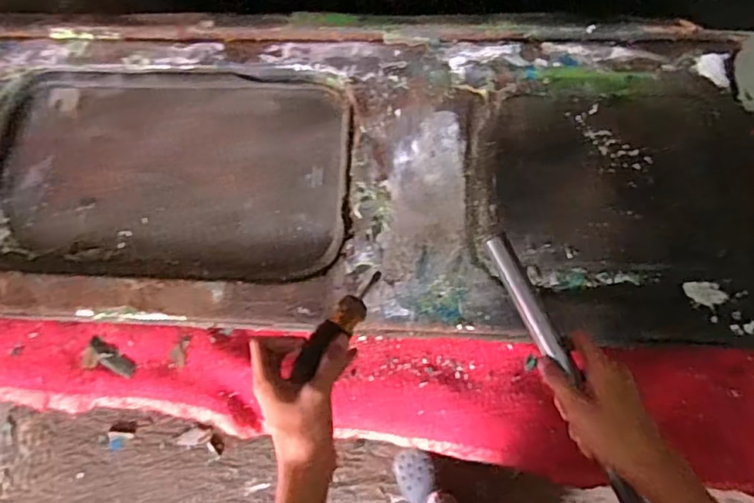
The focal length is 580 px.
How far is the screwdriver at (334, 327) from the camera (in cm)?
56.7
